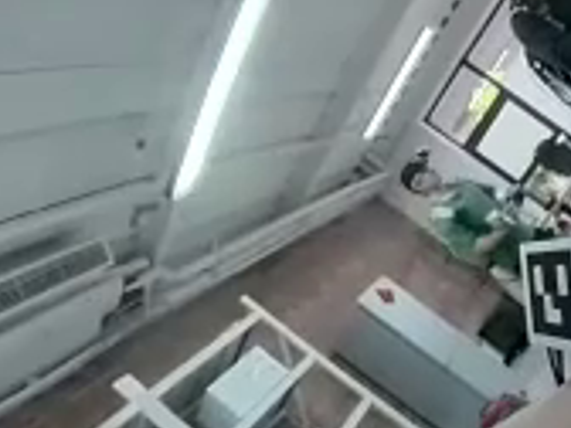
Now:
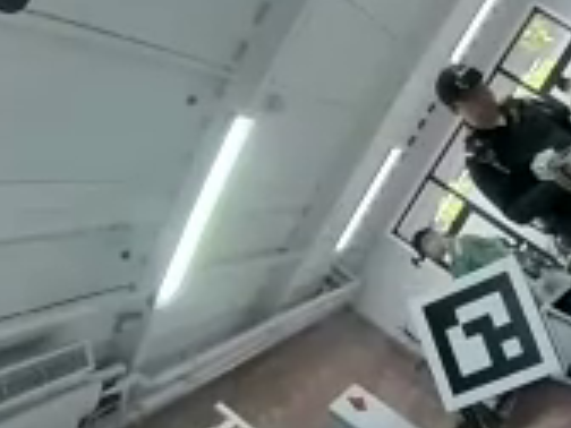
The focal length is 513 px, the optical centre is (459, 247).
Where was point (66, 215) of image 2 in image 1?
[72, 105]
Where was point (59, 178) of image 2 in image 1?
[61, 64]
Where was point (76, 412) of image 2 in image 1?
[98, 309]
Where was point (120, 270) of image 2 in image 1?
[136, 160]
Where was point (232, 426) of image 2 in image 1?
[258, 319]
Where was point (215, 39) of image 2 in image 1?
out of view
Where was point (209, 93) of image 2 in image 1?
out of view
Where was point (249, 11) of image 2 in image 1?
out of view
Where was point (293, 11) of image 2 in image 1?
out of view
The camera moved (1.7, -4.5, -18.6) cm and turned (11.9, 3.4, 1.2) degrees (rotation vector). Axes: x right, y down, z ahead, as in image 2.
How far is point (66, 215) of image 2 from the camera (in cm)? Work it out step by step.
In image 1: (72, 105)
Lens distortion: too large to triangulate
Depth by eye: about 217.3 cm
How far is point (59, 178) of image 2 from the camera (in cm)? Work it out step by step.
In image 1: (61, 64)
Lens distortion: too large to triangulate
Depth by eye: about 201.3 cm
